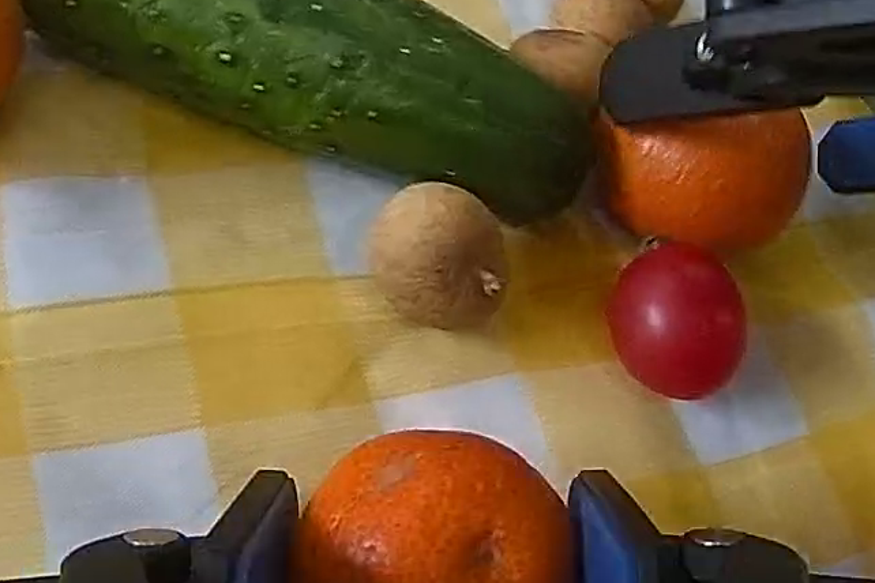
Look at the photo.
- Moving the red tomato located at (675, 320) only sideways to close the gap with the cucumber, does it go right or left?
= left
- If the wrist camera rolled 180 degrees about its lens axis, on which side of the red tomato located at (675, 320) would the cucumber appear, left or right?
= right
